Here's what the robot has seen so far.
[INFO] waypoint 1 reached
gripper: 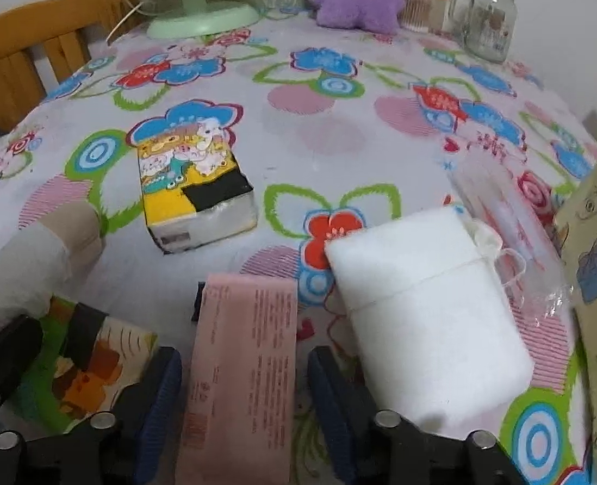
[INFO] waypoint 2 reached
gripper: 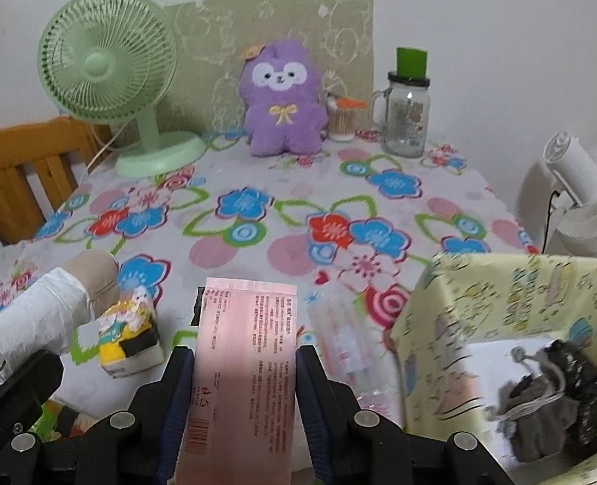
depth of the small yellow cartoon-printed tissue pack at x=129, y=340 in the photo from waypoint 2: 233 mm.
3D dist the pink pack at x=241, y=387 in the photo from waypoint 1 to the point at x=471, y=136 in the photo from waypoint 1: 253 mm.
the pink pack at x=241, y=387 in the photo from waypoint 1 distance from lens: 110 mm.
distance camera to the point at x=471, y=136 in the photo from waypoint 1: 242 mm.
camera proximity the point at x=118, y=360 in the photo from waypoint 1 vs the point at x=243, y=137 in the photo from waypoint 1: The point at x=118, y=360 in the photo from waypoint 1.
